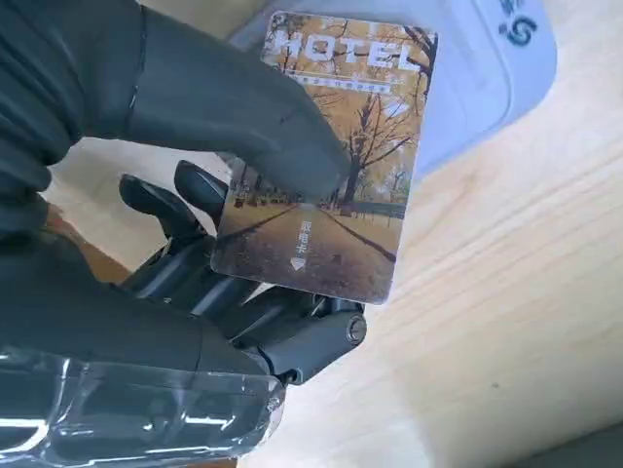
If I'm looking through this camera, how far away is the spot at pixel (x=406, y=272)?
The depth is 241 mm.
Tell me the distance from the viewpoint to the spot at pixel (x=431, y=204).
The camera is 211 mm from the spot at pixel (x=431, y=204).
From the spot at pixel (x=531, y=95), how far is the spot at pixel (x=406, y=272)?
Roughly 113 mm.
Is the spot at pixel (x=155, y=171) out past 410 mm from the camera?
No
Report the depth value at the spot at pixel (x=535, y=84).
166 mm.
